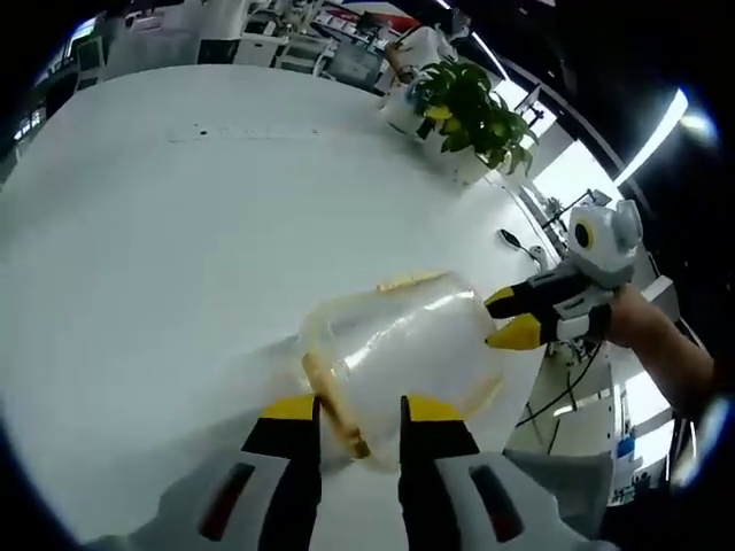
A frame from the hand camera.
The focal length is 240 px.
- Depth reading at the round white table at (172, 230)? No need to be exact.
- 17 cm
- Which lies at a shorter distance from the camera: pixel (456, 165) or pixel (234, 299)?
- Pixel (234, 299)
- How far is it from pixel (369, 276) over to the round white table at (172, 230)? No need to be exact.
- 21 cm
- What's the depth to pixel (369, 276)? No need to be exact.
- 26 cm
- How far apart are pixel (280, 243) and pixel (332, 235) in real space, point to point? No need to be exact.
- 6 cm
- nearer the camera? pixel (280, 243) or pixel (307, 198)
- Pixel (280, 243)
